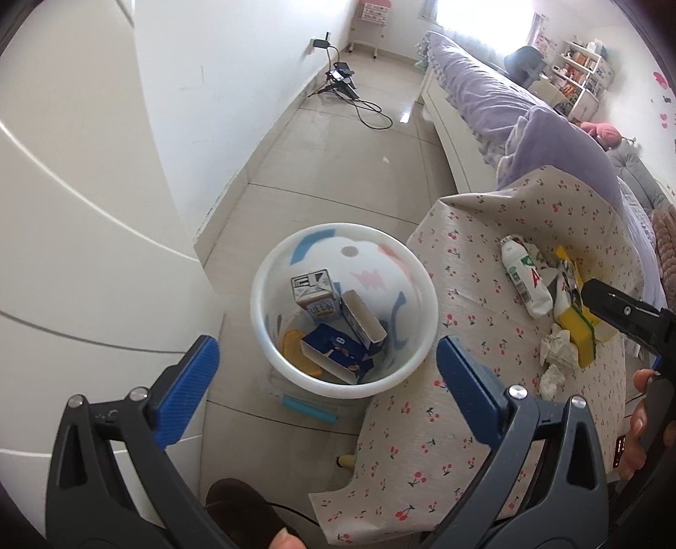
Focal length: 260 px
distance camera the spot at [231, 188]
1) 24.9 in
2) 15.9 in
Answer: 1
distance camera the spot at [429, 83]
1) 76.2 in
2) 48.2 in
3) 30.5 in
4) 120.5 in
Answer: 2
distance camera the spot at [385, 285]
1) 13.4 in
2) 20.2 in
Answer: 1
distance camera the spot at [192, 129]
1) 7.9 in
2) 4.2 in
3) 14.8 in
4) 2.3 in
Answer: 3
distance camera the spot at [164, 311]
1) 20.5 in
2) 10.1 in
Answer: 2
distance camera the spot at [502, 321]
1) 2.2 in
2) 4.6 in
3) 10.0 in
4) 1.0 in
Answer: 3
